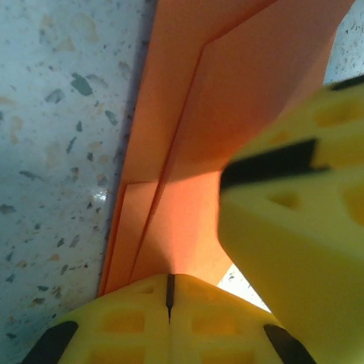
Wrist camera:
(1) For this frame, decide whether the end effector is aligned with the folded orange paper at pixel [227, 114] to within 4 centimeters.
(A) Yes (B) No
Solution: (B)
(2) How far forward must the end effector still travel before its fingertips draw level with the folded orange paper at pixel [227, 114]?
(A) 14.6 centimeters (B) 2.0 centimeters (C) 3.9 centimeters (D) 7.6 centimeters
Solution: (B)
